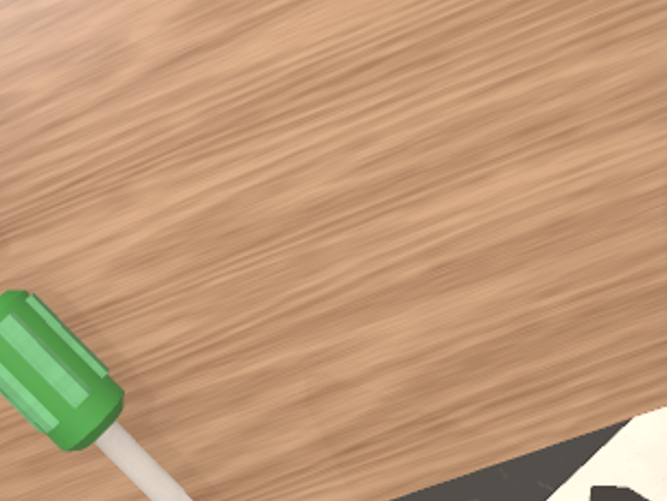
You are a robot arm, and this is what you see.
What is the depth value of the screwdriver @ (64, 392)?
The depth at the screwdriver @ (64, 392) is 18.4 centimetres.
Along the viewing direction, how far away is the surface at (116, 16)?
In this image, the depth of the surface at (116, 16) is roughly 18.6 centimetres.
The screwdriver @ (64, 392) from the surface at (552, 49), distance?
A straight line from the screwdriver @ (64, 392) to the surface at (552, 49) would be 14.5 centimetres long.
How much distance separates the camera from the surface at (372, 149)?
In camera coordinates, the surface at (372, 149) has a depth of 19.6 centimetres.
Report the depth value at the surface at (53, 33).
The camera is separated from the surface at (53, 33) by 18.6 centimetres.
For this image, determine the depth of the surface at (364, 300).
Relative to the camera, the surface at (364, 300) sits at a depth of 20.5 centimetres.
